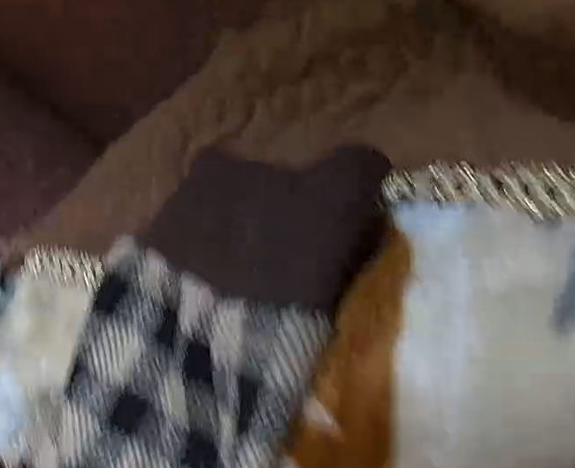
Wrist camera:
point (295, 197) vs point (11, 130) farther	point (11, 130)
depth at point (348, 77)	18.3 cm
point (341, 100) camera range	18.1 cm
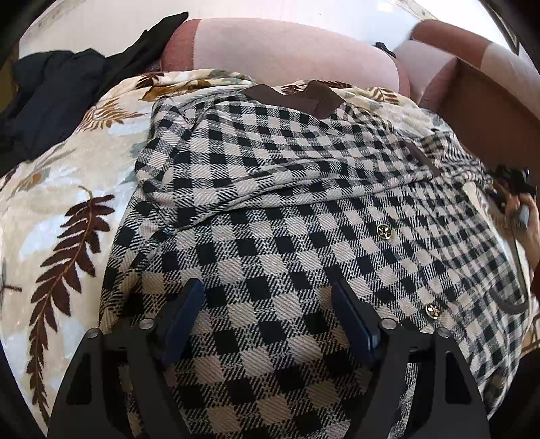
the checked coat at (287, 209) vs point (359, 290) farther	the checked coat at (287, 209)
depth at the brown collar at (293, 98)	28.2 cm
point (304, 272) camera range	12.3 cm
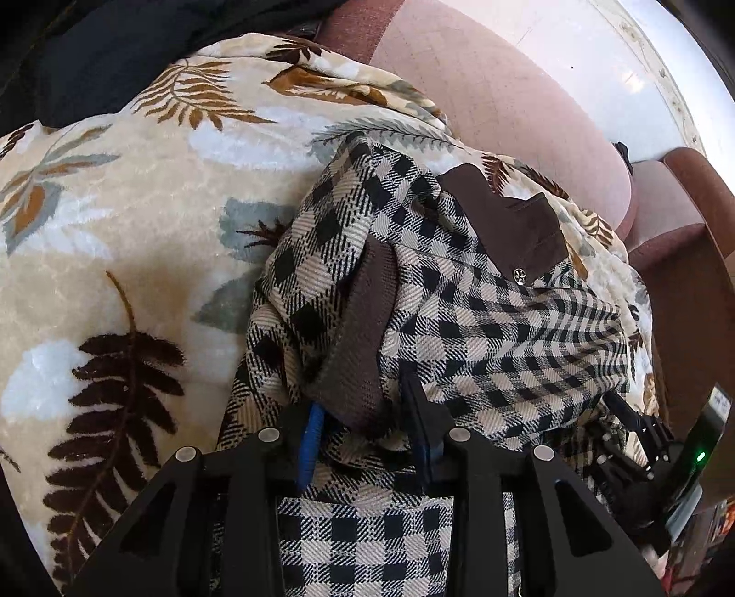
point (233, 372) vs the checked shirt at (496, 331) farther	the checked shirt at (496, 331)
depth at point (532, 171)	38.7 cm
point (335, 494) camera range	9.0 cm
